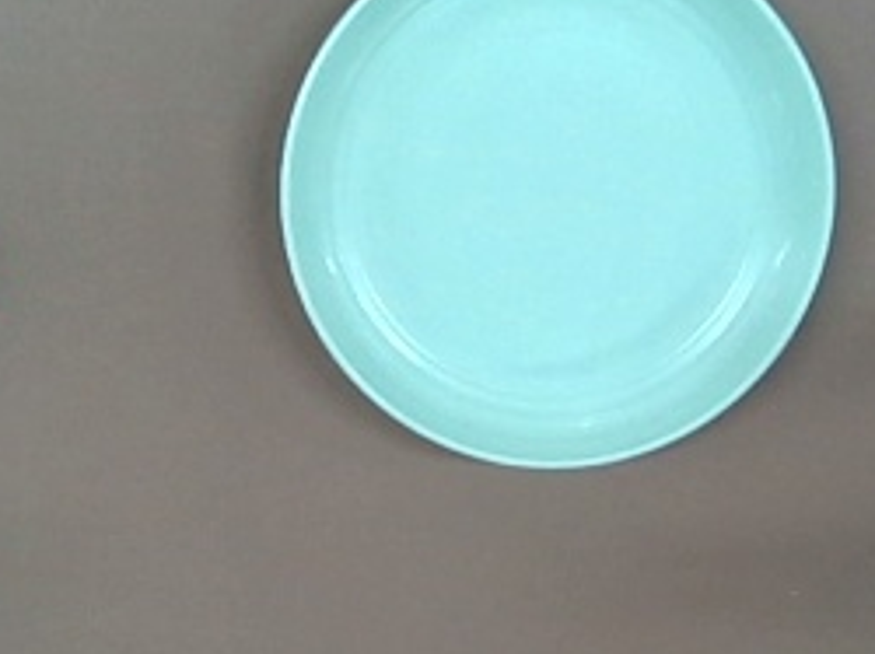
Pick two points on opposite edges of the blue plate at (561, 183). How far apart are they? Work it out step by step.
True span ≈ 19.8 cm
Opposite edges: (281, 190), (834, 190)
Span in the image = 834 − 281 = 553 px
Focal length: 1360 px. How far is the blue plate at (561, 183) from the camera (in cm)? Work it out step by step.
Distance = focal length × true span ÷ span in the image = 1360 × 19.8 ÷ 553 = 48.7 cm
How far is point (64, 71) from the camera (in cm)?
49.3
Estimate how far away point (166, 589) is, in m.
0.56
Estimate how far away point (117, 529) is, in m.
0.55
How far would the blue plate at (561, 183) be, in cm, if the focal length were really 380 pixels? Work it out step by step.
Distance = focal length × true span ÷ span in the image = 380 × 19.8 ÷ 553 = 13.6 cm
